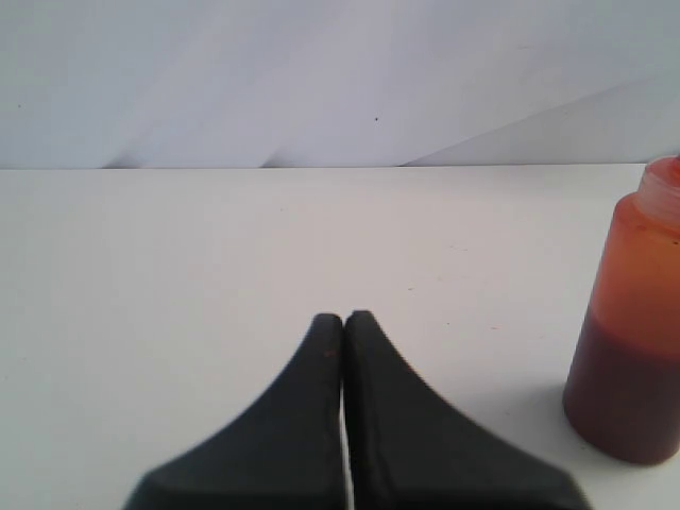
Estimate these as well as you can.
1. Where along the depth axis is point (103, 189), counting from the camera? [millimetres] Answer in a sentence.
From where the picture was taken, point (103, 189) is about 632 millimetres away.
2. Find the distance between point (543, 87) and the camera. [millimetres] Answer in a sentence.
In this image, the depth of point (543, 87) is roughly 595 millimetres.
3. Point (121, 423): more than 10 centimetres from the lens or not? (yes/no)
yes
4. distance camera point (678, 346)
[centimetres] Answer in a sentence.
In this image, the depth of point (678, 346) is roughly 23.9 centimetres.
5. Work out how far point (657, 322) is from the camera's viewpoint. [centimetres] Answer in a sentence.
From where the picture was taken, point (657, 322) is about 23.9 centimetres away.
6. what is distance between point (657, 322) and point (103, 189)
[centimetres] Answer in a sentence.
Going straight from point (657, 322) to point (103, 189) covers 58.6 centimetres.
